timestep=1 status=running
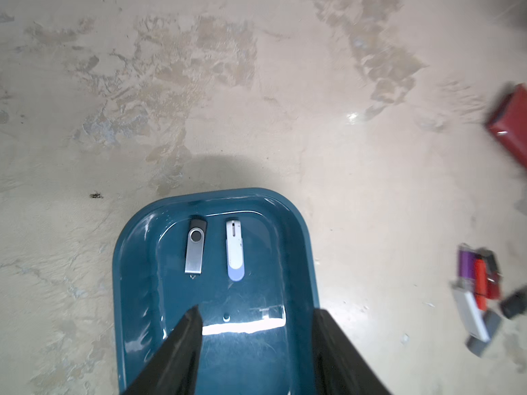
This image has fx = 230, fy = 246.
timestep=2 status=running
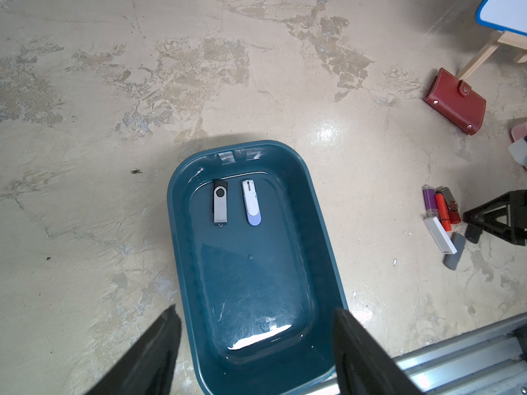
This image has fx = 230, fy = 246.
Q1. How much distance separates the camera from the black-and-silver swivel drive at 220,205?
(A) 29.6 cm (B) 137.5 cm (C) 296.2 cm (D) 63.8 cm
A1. A

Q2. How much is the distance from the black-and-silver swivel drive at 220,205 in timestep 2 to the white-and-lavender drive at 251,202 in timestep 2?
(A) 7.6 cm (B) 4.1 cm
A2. B

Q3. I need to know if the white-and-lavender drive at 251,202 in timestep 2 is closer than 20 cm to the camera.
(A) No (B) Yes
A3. A

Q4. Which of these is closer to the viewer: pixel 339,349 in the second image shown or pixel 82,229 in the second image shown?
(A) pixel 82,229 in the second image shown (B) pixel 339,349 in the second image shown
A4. B

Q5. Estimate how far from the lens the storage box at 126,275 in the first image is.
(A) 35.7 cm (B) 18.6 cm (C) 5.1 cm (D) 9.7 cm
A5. B

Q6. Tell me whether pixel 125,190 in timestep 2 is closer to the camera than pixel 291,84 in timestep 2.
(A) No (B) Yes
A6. B

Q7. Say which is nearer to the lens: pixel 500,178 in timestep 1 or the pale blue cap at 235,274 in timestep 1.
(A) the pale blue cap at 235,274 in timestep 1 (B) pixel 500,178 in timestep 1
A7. A

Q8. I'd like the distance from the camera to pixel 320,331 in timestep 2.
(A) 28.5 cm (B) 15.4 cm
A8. A

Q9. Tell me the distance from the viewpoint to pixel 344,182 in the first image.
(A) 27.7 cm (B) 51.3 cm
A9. A

